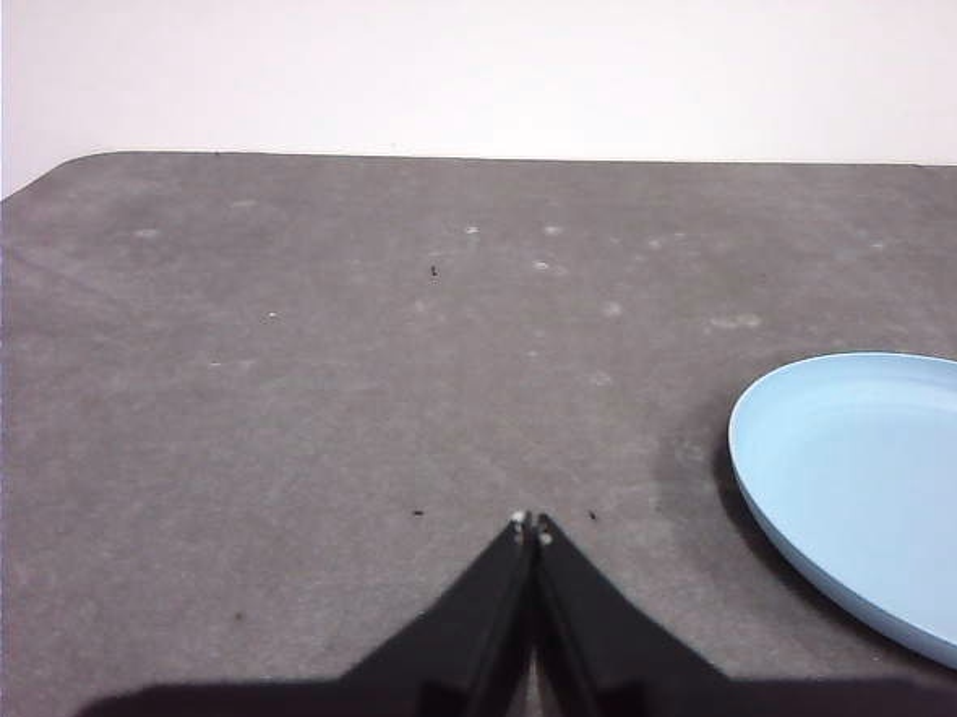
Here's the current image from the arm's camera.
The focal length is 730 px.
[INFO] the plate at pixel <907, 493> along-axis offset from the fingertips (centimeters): 18.6
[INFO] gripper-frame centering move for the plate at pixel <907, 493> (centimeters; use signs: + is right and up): 16.6, -8.7
